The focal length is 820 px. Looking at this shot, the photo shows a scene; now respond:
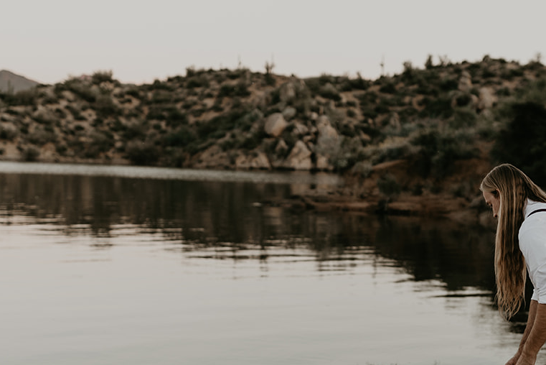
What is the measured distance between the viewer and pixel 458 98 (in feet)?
252

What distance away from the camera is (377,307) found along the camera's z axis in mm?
14482

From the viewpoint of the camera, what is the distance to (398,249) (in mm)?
23820

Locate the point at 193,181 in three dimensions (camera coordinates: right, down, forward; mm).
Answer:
(-5446, -20, 57292)

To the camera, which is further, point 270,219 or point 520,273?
point 270,219

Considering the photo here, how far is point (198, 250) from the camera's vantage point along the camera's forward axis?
22049mm

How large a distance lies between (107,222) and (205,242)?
6410 millimetres

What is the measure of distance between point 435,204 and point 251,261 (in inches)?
764

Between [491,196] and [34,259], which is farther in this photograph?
[34,259]

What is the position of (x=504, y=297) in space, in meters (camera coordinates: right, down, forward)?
(1.38, 0.69, 4.84)

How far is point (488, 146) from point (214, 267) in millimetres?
24111

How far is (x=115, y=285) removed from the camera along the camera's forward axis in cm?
1624

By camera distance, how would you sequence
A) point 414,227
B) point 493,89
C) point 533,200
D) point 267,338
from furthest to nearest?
point 493,89 → point 414,227 → point 267,338 → point 533,200

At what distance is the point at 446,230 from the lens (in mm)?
30070

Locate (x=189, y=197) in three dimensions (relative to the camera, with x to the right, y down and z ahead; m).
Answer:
(-4.20, 0.81, 41.84)

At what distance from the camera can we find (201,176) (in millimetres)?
63616

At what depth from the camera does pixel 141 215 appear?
3188 centimetres

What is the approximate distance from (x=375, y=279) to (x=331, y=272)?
51.2 inches

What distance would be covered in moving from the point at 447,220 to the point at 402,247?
10979 millimetres

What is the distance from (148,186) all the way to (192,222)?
21232 millimetres

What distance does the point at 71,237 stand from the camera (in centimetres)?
2410

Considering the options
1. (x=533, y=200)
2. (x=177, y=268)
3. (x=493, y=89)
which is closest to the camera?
(x=533, y=200)

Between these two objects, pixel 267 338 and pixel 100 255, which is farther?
pixel 100 255
